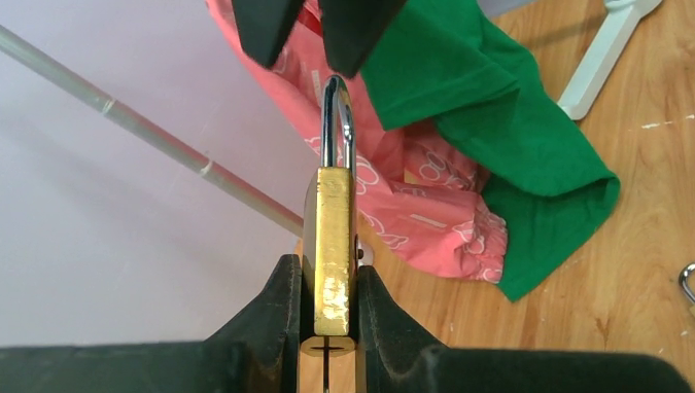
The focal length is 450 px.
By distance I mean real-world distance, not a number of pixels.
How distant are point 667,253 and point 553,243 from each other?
0.096m

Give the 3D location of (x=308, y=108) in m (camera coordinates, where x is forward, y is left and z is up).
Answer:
(0.347, 0.031, 0.068)

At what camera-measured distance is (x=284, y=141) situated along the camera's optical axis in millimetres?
785

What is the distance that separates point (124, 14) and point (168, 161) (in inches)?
8.22

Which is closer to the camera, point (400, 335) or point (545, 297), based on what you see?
point (400, 335)

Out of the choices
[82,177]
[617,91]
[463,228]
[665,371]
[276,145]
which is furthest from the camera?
[276,145]

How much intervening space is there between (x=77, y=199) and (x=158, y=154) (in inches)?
4.83

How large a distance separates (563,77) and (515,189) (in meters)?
0.170

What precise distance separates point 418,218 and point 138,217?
0.408 metres

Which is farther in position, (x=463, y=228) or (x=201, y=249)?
(x=201, y=249)

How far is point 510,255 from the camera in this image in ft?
1.544

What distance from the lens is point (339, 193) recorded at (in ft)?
0.379

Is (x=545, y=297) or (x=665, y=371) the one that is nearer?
(x=665, y=371)

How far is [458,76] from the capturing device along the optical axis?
0.337 m

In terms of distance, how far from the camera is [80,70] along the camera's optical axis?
575mm

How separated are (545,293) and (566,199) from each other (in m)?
0.103

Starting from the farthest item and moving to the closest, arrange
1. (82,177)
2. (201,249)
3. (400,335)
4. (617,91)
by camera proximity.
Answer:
(201,249)
(82,177)
(617,91)
(400,335)

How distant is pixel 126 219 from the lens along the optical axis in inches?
23.51

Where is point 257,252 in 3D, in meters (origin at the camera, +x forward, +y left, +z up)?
(0.732, 0.149, -0.093)

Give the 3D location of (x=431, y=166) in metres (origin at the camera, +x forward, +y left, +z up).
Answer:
(0.477, -0.089, 0.032)

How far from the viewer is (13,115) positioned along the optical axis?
52.2cm

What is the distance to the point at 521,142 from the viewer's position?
0.483 m

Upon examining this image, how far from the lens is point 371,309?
0.100 meters
